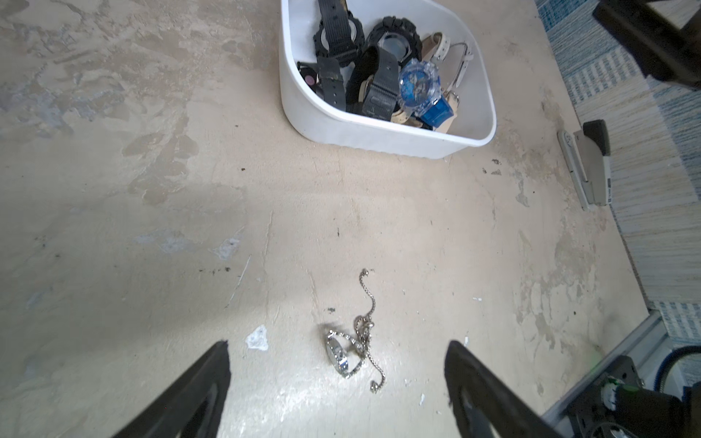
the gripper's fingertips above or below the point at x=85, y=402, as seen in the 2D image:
above
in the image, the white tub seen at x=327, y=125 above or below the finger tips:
above
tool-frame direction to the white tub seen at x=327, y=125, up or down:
up
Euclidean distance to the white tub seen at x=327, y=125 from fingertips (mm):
157
